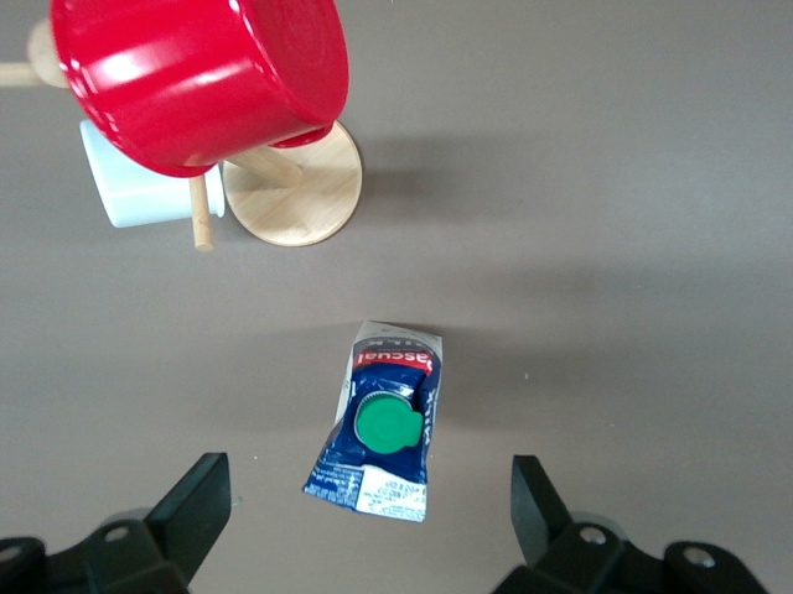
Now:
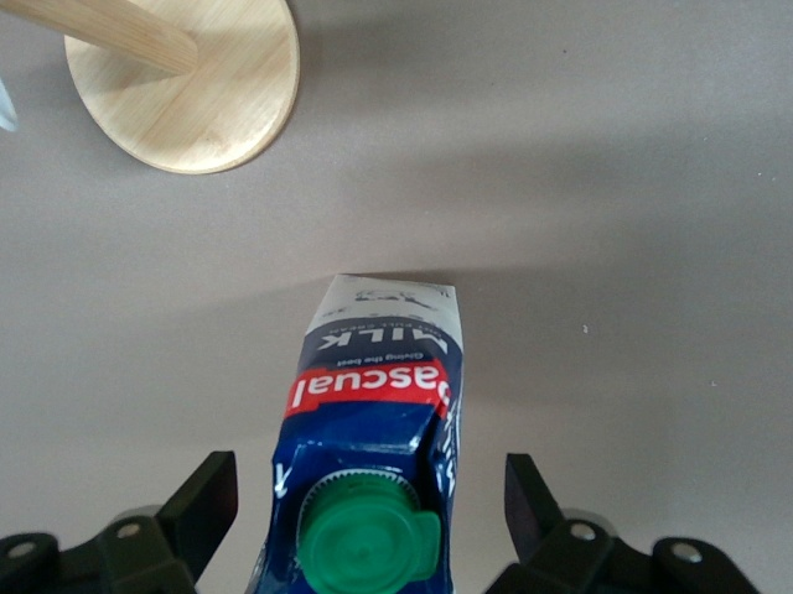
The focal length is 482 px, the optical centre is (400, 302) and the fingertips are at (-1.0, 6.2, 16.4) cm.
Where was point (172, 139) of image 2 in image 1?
[276, 223]
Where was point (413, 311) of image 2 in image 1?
[416, 338]
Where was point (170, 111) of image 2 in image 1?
[278, 207]
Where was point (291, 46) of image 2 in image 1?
[358, 179]
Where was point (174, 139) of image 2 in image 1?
[277, 223]
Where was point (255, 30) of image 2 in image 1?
[338, 168]
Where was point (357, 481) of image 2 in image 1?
[385, 395]
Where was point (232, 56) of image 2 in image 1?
[322, 181]
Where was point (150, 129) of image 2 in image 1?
[264, 216]
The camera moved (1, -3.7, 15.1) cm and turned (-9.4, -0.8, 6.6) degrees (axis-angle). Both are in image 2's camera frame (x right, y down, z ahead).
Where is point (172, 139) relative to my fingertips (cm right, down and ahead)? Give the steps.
Match in image 1: (276, 223)
Lens distortion: small
With the camera's turn undone = (276, 223) rotated by (9.4, 0.8, -6.6) degrees = (265, 155)
Shift in x = 265 - 172 = 93 px
Pixels from centre = 265 - 400 = -135 px
Depth = (focal length · move right - pixels from centre · move ahead) / shift = (482 · 1 - (-135) · 15.1) / 93 = (482 - (-2038.5)) / 93 = 2520.5 / 93 = 27.1 cm
Right of the camera ≈ -12.9 cm
Down from the camera ≈ -9.3 cm
From the fingertips = (right, down, depth) - fingertips = (-12.9, -9.3, 27.1) - (-1.0, 6.2, 16.4) = (-11.9, -15.5, 10.7) cm
Is that point where the fingertips would close? no
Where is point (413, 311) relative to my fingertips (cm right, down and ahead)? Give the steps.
Match in image 1: (416, 338)
Lens distortion: small
With the camera's turn undone = (416, 338) rotated by (9.4, 0.8, -6.6) degrees = (422, 256)
Shift in y = 256 - 311 = -55 px
Pixels from centre = 256 - 302 = -46 px
Depth = (focal length · move down - pixels from centre · move ahead) / shift = (482 · (-3.7) - (-46) · 15.1) / (-55) = (-1783.4 - (-694.6)) / (-55) = -1088.8 / (-55) = 19.8 cm
Right of the camera = (x - centre x) · depth / focal length = (413 - 400) · 19.8 / 482 = 0.5 cm
Down from the camera = (y - centre y) · depth / focal length = (311 - 302) · 19.8 / 482 = 0.4 cm
From the fingertips = (right, down, depth) - fingertips = (0.5, 0.4, 19.8) - (-1.0, 6.2, 16.4) = (1.5, -5.8, 3.4) cm
Is that point where the fingertips would close? no
